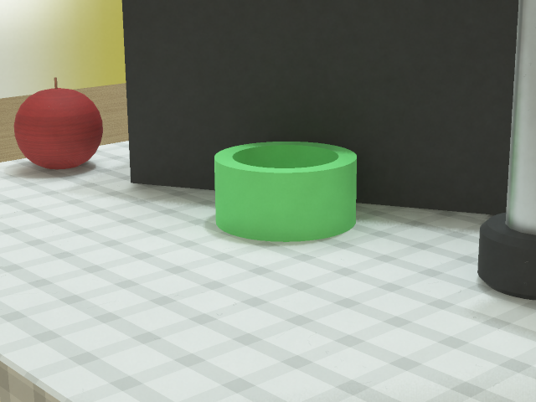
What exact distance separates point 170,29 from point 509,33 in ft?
0.852

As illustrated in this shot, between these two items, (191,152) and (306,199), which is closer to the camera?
(306,199)

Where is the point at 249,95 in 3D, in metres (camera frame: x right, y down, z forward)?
(-0.015, -0.082, 0.737)

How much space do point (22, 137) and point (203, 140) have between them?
173mm

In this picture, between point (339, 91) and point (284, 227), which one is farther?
point (339, 91)

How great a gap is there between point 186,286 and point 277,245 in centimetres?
9.3

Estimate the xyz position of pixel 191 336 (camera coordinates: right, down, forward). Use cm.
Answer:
(-4.0, 7.0, 49.2)

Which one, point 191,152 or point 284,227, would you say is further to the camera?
point 191,152

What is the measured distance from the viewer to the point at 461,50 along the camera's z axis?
0.672 m

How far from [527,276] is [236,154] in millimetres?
246

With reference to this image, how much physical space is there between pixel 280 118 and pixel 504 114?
169 millimetres

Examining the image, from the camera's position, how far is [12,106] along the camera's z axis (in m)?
5.152

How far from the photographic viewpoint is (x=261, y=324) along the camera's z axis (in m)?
0.506

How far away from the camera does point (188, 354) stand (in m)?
0.470

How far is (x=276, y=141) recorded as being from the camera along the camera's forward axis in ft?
2.424

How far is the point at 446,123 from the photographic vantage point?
0.689 metres

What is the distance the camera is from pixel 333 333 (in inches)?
19.43

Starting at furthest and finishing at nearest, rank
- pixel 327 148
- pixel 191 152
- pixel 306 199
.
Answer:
pixel 191 152, pixel 327 148, pixel 306 199

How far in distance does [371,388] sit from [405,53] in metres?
0.322

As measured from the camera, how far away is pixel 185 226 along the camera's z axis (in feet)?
2.233

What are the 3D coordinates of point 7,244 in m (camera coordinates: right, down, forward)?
(-0.177, 0.029, 0.645)

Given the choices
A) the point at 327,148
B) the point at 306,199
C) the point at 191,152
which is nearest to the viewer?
the point at 306,199

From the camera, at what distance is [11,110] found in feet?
16.568
